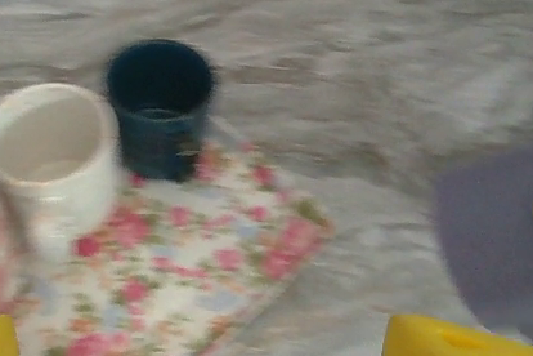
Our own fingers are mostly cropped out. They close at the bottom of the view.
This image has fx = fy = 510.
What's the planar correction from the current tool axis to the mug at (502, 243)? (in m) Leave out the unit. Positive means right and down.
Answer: [0.131, 0.056]
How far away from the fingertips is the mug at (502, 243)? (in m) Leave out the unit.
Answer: 0.180
